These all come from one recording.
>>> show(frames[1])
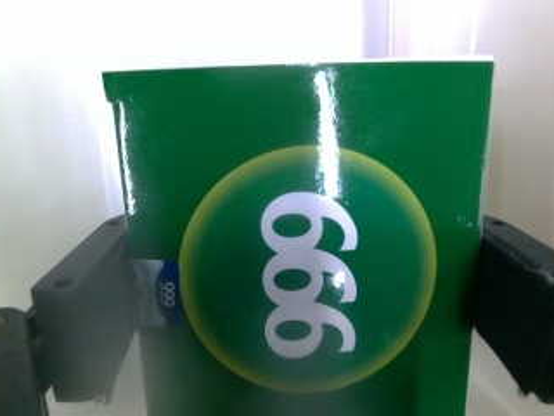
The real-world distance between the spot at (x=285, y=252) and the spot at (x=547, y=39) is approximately 8 inches.
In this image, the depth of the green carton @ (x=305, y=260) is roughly 3 inches.
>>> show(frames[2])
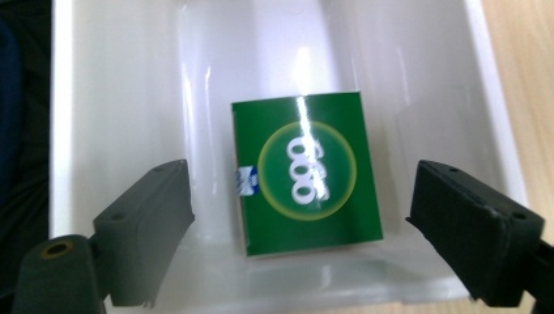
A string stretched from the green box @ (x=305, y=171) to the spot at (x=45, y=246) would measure 4 inches.
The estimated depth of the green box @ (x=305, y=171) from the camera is 6 inches.
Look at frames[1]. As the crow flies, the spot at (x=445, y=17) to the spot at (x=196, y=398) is 8 inches.
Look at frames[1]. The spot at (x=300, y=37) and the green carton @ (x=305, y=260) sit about 6 inches from each other.
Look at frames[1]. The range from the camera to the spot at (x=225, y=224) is 3 inches.
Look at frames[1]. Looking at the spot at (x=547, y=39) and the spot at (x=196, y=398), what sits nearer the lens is the spot at (x=196, y=398).
